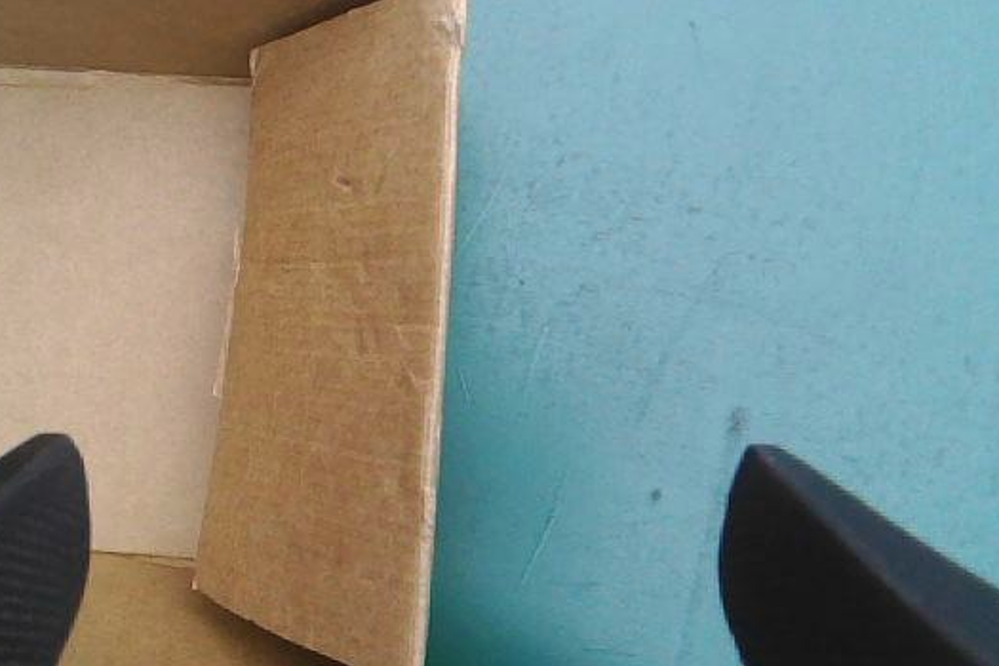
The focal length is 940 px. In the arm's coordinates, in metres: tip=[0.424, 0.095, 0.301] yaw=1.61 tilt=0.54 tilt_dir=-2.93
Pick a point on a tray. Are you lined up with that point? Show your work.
Tray: pixel (332, 303)
Spot straight below the gripper: (443, 466)
Error right in the picture ≈ -0.034 m
Error up in the picture ≈ 0.043 m
Picture right, in the arm's axes = (cos(yaw), sin(yaw)) = (cos(1.61), sin(1.61)) = (-0.039, 0.999)
Picture up, in the arm's axes = (-sin(yaw), cos(yaw)) = (-0.999, -0.039)
Move = error right * picture right + error up * picture up = -0.034 * (-0.039, 0.999) + 0.043 * (-0.999, -0.039) = (-0.042, -0.036) m
Goal = tip + move = (0.424, 0.095) + (-0.042, -0.036) = (0.382, 0.059) m
Length of the move = sqrt((-0.042)^2 + (-0.036)^2) = 0.055 m
Lined up (within 0.02 m)? 0.055 >= 0.02, so no
